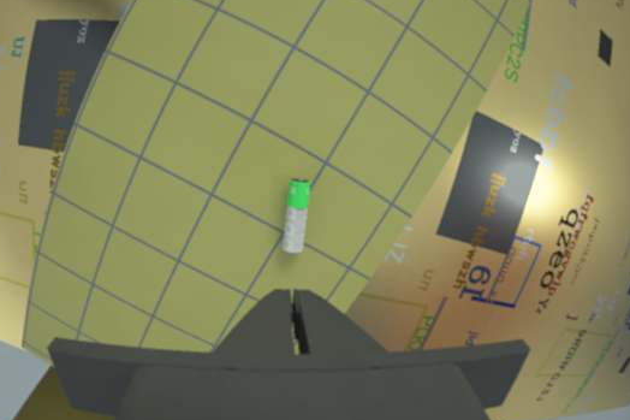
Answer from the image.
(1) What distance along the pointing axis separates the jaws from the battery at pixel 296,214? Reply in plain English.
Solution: 115 millimeters in the pointing direction.
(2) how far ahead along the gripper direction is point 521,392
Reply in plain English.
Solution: Something like 124 millimeters.
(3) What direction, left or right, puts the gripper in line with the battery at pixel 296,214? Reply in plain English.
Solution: Pretty sure it's right.
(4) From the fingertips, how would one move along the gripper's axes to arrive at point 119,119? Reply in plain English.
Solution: That's 113 millimeters to the left, 64 millimeters up and 131 millimeters forward.
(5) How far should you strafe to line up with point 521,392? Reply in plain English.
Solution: Estimate: 303 millimeters to the right.
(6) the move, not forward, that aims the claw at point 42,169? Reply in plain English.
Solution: 187 millimeters to the left and 34 millimeters up.
